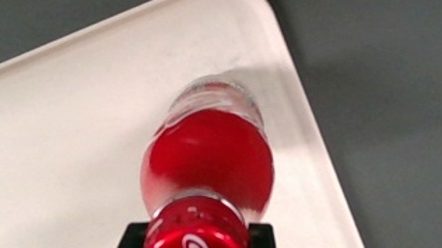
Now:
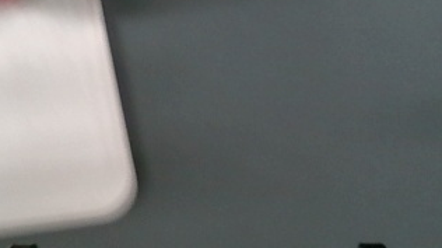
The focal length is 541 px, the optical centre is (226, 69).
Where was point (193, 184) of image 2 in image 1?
out of view
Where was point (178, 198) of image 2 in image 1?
out of view
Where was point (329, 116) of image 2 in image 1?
out of view
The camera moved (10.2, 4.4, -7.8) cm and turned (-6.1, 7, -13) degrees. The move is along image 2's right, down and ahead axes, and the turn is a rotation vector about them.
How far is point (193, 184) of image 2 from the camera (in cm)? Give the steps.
In image 1: out of view, so can't triangulate
Depth by eye ~ 44.4 cm
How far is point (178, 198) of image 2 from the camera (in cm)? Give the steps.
In image 1: out of view, so can't triangulate
Depth by eye ~ 44.6 cm
